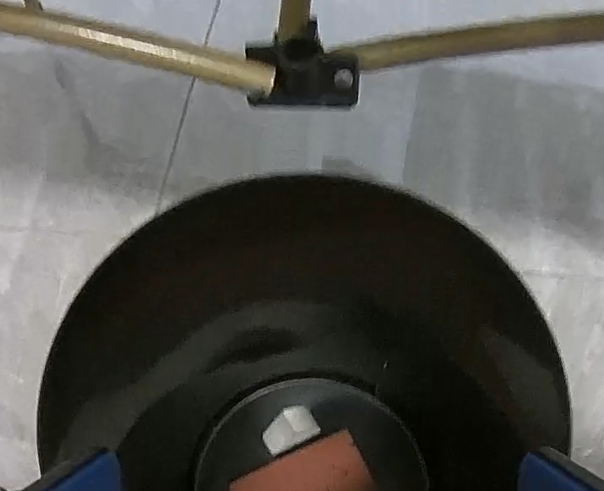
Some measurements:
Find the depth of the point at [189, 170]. I'd say 622 mm.
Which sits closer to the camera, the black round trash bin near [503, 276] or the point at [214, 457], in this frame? It's the black round trash bin near [503, 276].
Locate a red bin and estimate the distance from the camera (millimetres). I don't see a red bin.
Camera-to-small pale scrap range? Around 485 mm.
